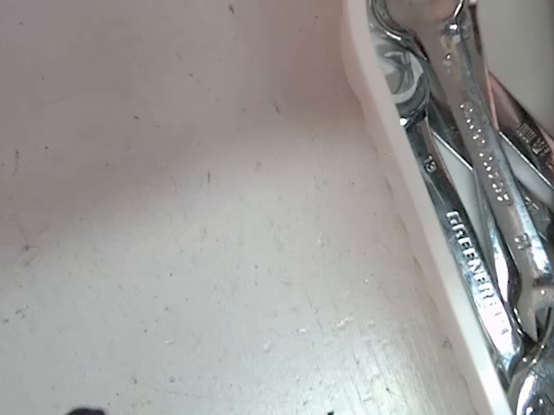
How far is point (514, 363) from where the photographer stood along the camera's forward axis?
21.7 centimetres

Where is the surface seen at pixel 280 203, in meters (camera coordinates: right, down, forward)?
(0.003, -0.002, 0.209)

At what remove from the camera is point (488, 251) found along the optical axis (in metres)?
0.22

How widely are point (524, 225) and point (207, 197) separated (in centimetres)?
12.2

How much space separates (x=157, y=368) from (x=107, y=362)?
1.6 centimetres

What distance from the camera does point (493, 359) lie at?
21.7 cm

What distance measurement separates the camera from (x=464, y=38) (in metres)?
0.20

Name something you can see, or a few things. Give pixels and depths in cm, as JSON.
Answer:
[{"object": "smaller spanners", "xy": [466, 126], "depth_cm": 20.6}]

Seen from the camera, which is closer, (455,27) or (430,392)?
(455,27)

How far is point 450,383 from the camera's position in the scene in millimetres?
222

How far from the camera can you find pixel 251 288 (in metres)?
0.21

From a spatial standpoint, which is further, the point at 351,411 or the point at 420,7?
the point at 351,411

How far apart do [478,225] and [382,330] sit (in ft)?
0.18

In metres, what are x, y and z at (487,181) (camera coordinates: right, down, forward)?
(0.084, -0.009, 0.207)

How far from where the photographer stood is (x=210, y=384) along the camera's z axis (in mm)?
213

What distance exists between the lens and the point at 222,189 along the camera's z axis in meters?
0.21

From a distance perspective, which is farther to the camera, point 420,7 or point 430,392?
point 430,392

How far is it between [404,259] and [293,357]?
5.4 centimetres
